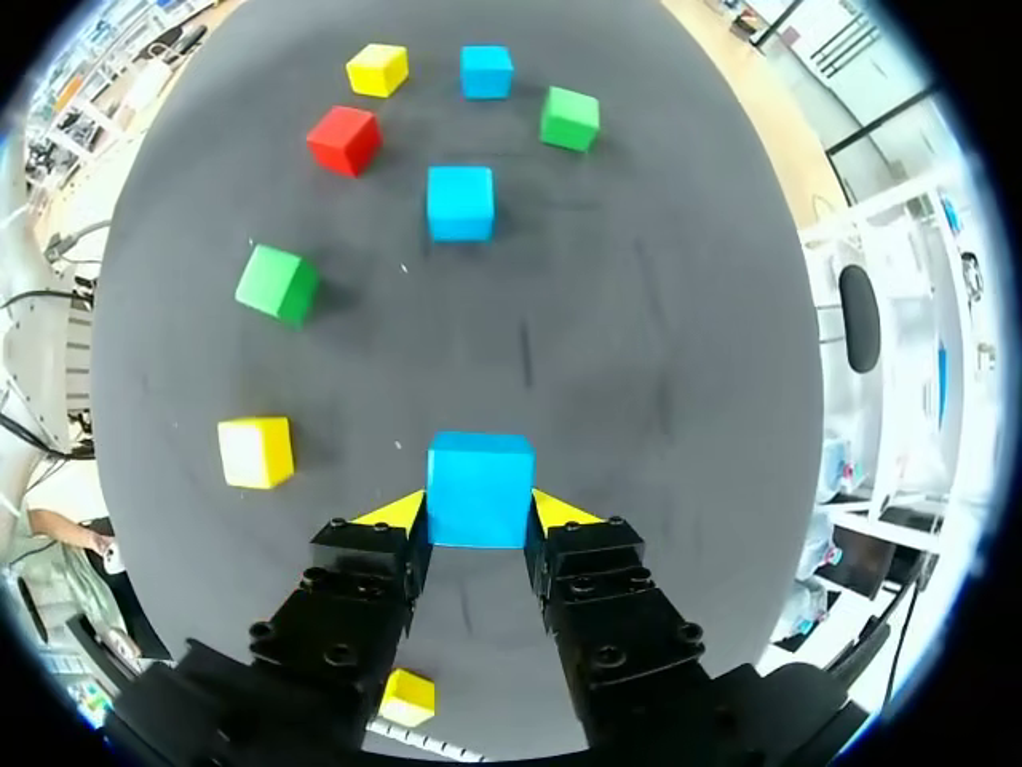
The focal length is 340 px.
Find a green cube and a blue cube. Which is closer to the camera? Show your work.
Green cube: at (569, 123), depth: about 15.6 cm
Blue cube: at (481, 475), depth: about 8.7 cm
Comparison: 8.7 < 15.6
Closer to the camera: blue cube
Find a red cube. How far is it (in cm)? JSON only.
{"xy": [345, 139], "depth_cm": 13.7}
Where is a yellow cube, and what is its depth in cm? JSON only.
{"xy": [257, 456], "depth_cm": 12.7}
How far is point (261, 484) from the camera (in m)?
0.13
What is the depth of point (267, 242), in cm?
15.9
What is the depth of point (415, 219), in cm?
16.8
